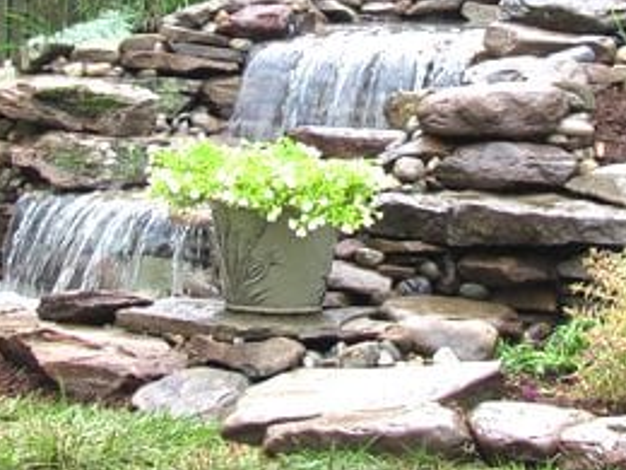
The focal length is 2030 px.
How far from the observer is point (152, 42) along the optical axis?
10.2 metres

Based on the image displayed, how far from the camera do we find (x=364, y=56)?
9317 mm

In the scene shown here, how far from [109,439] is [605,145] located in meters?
3.03

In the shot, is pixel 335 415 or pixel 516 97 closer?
pixel 335 415

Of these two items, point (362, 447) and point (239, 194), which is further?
point (239, 194)

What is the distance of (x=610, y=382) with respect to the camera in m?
5.95

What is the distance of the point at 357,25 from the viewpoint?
10358 millimetres

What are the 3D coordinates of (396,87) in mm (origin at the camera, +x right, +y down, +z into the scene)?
(373, -659, 9120)

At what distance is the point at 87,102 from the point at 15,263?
1.03 metres

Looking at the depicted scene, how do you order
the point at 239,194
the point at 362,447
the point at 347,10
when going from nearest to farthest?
the point at 362,447 < the point at 239,194 < the point at 347,10

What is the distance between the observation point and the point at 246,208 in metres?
6.87

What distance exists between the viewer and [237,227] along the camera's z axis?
694 centimetres

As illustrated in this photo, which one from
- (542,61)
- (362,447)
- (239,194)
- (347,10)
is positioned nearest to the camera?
(362,447)

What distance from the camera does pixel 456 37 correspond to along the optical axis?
9.38 meters

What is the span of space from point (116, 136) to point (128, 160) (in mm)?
417

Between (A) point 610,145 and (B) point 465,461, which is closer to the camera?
(B) point 465,461

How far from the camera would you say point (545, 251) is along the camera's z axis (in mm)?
7175

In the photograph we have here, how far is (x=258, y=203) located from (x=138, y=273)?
1611 millimetres

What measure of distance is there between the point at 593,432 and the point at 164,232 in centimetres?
321

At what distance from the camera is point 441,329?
6.77m

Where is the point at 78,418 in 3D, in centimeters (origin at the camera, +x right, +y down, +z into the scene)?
(-69, 54, 598)

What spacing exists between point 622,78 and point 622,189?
58.5 inches

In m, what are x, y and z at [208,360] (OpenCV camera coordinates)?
(-0.34, 0.41, 6.66)
